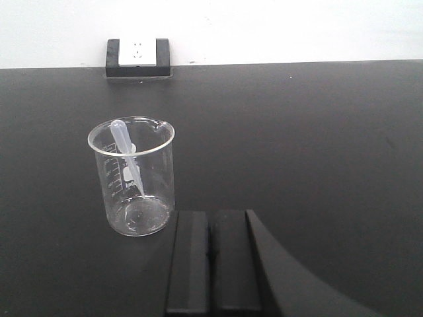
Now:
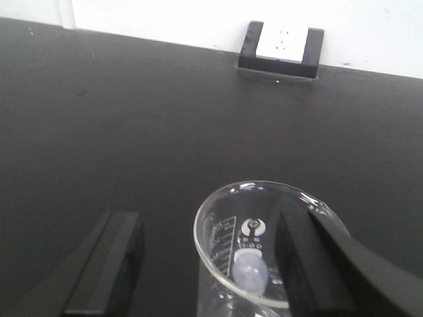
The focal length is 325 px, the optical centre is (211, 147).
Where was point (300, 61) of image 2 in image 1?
[155, 64]
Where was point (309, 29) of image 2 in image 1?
[156, 39]
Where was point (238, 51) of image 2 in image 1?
[104, 65]
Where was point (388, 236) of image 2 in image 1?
[223, 154]
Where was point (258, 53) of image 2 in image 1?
[120, 63]
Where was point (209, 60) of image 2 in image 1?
[79, 76]
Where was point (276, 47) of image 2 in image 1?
[134, 57]
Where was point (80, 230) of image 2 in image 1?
[6, 204]
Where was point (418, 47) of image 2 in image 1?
[235, 42]
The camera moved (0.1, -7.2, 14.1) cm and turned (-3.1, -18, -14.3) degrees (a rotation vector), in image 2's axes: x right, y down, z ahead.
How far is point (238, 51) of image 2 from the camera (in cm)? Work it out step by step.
Same point in image 1: (104, 65)
Lens distortion: small
With the camera's turn undone = (104, 65) rotated by (3.1, 18, 14.3) degrees = (233, 39)
Shift in y = 39 − 51 = -12 px
Pixels from centre = 39 − 147 = -108 px
Depth = (focal length × move down − pixels from centre × move ahead) / shift = (325 × (-7.2) − (-108) × 14.1) / (-12) = (-2340 − (-1522.8)) / (-12) = -817.2 / (-12) = 68.1 cm
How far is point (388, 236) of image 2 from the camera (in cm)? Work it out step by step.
Same point in image 1: (223, 154)
Lens distortion: small
With the camera's turn undone = (223, 154) rotated by (3.1, 18, 14.3) degrees = (329, 153)
Shift in y = 153 − 236 = -83 px
Pixels from centre = 153 − 147 = 6 px
Depth = (focal length × move down − pixels from centre × move ahead) / shift = (325 × (-7.2) − 6 × 14.1) / (-83) = (-2340 − 84.6) / (-83) = -2424.6 / (-83) = 29.2 cm
